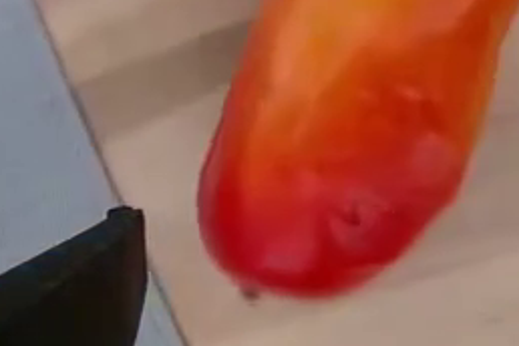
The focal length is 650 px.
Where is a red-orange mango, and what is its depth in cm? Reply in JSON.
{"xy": [369, 59], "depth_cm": 13.6}
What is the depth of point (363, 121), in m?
0.139
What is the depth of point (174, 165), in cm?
19.9
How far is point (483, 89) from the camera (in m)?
0.146
